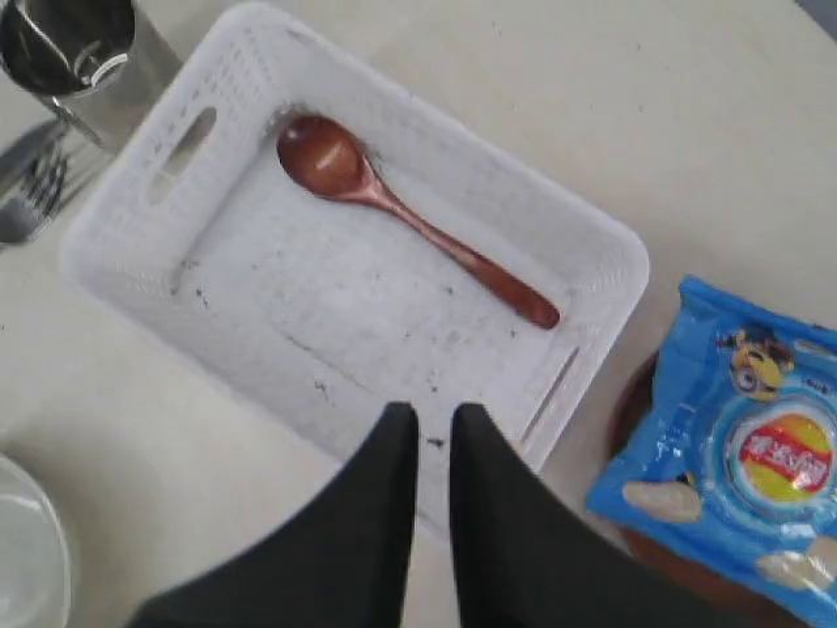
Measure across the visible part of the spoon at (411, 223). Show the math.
Actual span ≈ 17.7 cm
Edges: (285, 129), (549, 327)
Span in the image = √((549 − 285)² + (327 − 129)²) = 330 px
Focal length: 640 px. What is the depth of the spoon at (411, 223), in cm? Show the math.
Distance = focal length × actual span ÷ span in the image = 640 × 17.7 ÷ 330 = 34.3 cm
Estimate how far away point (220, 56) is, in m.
0.293
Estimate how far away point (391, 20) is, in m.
0.379
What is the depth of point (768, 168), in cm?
36.5
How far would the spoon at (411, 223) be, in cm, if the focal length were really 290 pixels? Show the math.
Distance = focal length × actual span ÷ span in the image = 290 × 17.7 ÷ 330 = 15.6 cm
